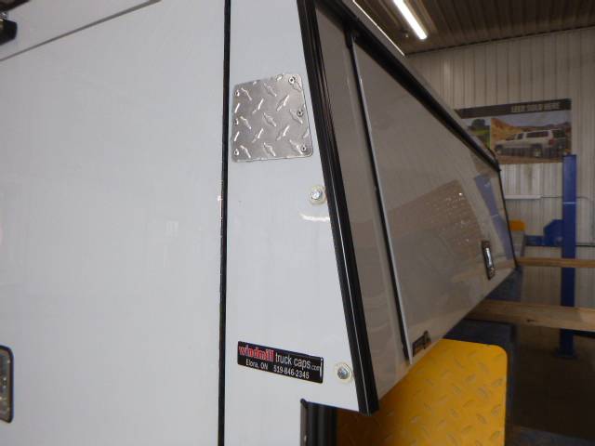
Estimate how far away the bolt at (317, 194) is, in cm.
51.7
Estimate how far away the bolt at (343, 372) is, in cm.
49.6
